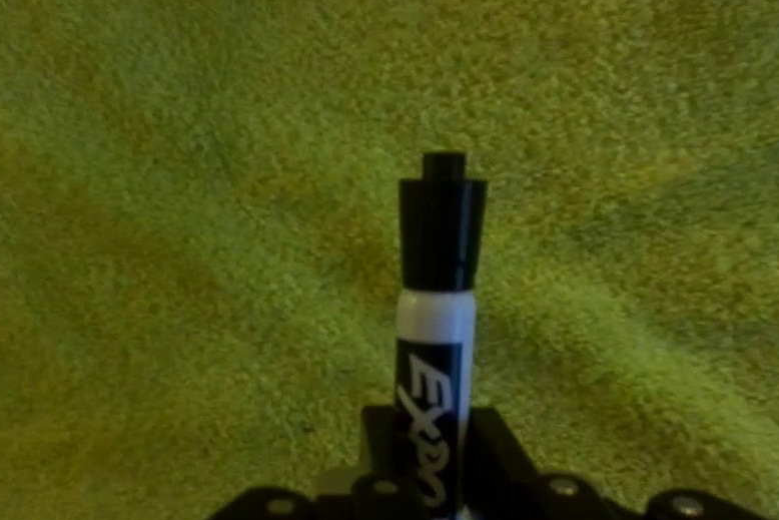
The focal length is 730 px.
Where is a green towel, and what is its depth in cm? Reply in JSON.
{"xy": [80, 172], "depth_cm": 22.2}
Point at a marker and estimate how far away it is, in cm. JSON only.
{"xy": [441, 197], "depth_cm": 14.5}
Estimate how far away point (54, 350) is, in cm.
24.2
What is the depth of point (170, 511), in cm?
25.3
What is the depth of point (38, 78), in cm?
21.5
